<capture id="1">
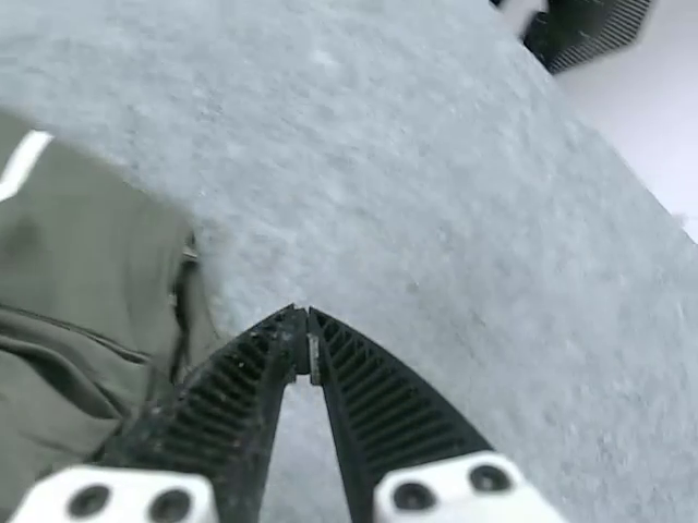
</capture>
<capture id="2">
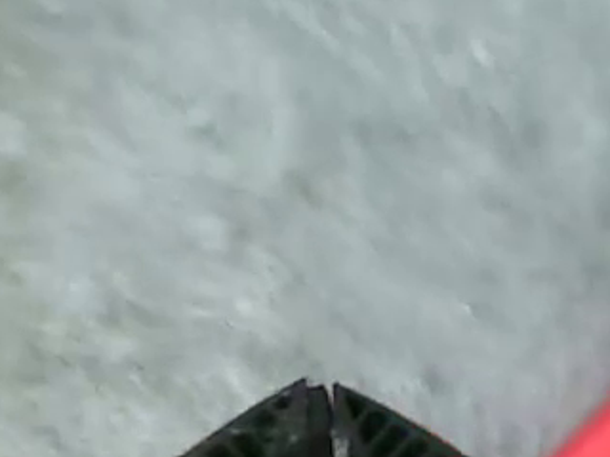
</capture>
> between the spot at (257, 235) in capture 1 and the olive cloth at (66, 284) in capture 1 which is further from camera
Between the spot at (257, 235) in capture 1 and the olive cloth at (66, 284) in capture 1, the one lying at greater depth is the spot at (257, 235) in capture 1.
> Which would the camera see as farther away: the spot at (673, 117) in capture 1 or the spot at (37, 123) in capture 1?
Comparing how far the spot at (673, 117) in capture 1 and the spot at (37, 123) in capture 1 are from the camera, the farther is the spot at (673, 117) in capture 1.
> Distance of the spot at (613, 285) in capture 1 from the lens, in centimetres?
The camera sees the spot at (613, 285) in capture 1 at a depth of 34.4 cm.
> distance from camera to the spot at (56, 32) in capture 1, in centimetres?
The spot at (56, 32) in capture 1 has a depth from the camera of 21.9 cm.
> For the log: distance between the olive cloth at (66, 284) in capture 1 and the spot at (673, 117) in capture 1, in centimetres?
In the real scene, the olive cloth at (66, 284) in capture 1 and the spot at (673, 117) in capture 1 are separated by 75.8 cm, point to point.
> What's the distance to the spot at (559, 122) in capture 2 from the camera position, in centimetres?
The distance between the lens and the spot at (559, 122) in capture 2 is 20.3 cm.
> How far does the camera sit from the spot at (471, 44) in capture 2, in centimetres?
In camera coordinates, the spot at (471, 44) in capture 2 has a depth of 20.2 cm.
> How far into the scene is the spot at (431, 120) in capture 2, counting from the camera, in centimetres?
From the lens, the spot at (431, 120) in capture 2 is about 20.5 cm away.
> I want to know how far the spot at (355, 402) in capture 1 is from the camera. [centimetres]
The spot at (355, 402) in capture 1 sits 9.8 cm from the camera.
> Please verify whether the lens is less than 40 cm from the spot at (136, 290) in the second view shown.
Yes
